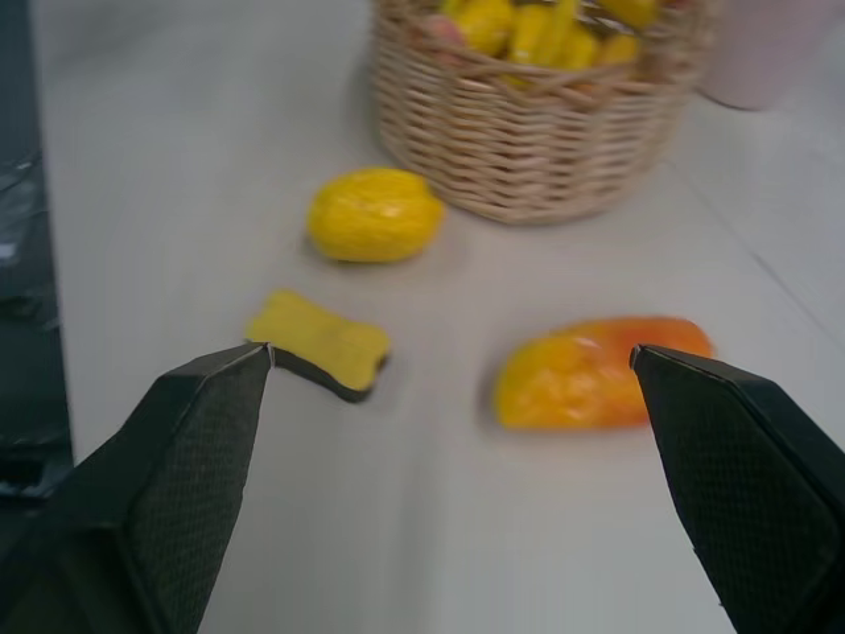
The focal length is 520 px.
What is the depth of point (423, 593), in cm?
22.2
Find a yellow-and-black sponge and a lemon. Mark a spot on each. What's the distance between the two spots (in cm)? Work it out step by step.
Yellow-and-black sponge: at (338, 353), depth: about 25.4 cm
Lemon: at (376, 214), depth: about 27.4 cm
Difference in the image plane: about 7.3 cm
Depth difference = 27.4 - 25.4 = 2.0 cm
Distance = sqrt(difference in the image plane^2 + depth difference^2) = sqrt(7.3^2 + 2.0^2) = 7.6 cm
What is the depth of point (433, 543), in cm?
23.4
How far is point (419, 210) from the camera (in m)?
0.279
